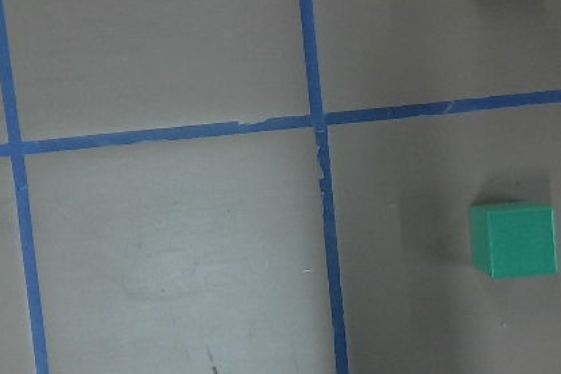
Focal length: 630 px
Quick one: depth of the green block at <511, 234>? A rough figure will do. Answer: 45 centimetres
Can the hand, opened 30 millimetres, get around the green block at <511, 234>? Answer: no
